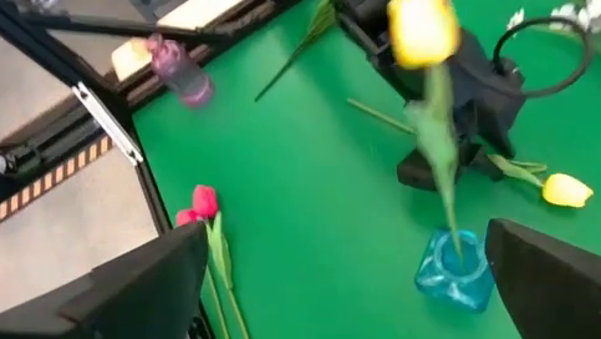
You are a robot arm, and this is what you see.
what's the real distance the spot at (597, 309) to the spot at (276, 268)
In centimeters, please.
Answer:
49.0
How far off is the spot at (39, 44) from whoever took this picture in centimeters?
Answer:
58.3
What's the camera depth reading for the spot at (293, 23) in centimeters?
Answer:
72.3
how much further back is the spot at (320, 39) compared to the spot at (276, 268)
In centimeters, please.
Answer:
14.6
